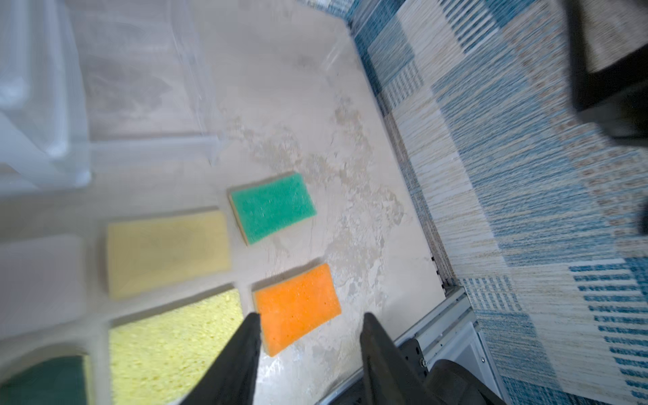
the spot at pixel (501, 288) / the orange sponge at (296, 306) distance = 45 centimeters
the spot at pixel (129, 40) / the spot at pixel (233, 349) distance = 42 centimeters
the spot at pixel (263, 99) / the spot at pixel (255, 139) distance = 8 centimeters
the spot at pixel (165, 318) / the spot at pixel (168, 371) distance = 5 centimeters
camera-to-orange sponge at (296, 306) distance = 31 centimeters
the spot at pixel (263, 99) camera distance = 41 centimeters
